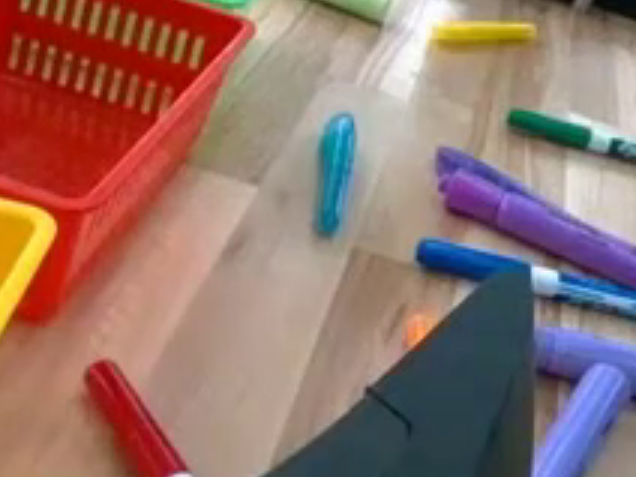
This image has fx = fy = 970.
Find the depth of pixel [19, 202]. [cm] Reply in plain English.
Answer:
28.5 cm or so.
Along the viewing direction, how far away is pixel [103, 205], in cm? Reply in plain English.
Answer:
Around 29.3 cm.
What distance is pixel [16, 379] from the camera at, in cm? Reply in plain English.
Answer:
Looks like 31.0 cm.
What is the depth value of pixel [175, 28], in cm? Reply in plain English.
Answer:
Roughly 40.9 cm.
how much deeper in the frame is pixel [250, 121] than pixel [253, 454]
[cm] Reply in plain English.
Answer:
Pixel [250, 121] is 15.3 cm farther back.
